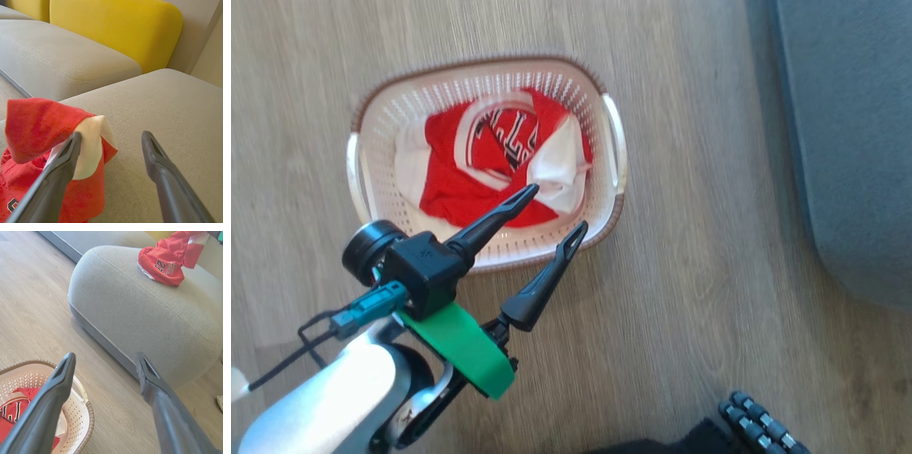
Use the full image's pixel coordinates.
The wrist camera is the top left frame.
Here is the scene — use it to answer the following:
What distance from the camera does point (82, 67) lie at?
0.597 m

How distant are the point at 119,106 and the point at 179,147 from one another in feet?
0.571

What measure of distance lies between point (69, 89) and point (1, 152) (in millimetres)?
358

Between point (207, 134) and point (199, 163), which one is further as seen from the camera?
point (207, 134)

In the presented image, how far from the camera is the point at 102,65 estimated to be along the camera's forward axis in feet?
2.093

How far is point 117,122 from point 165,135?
0.111 metres

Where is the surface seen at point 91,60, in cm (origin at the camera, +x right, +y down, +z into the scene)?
(-8.6, -22.0, 66.0)

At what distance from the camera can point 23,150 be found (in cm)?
14.0

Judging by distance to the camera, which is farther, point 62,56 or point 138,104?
point 62,56

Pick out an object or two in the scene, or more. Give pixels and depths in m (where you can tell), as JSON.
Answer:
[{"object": "soft red garment", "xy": [35, 130]}, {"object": "seat", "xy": [175, 124], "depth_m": 0.392}]

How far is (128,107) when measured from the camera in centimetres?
41.6

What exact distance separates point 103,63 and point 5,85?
724mm

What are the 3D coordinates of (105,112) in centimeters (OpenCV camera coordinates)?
(-1.4, 0.1, 38.1)

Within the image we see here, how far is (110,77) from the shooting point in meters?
0.645

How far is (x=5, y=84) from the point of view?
98.3cm

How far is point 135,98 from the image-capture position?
45.8cm

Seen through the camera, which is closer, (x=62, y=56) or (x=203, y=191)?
(x=203, y=191)

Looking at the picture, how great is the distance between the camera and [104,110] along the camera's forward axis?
385 millimetres
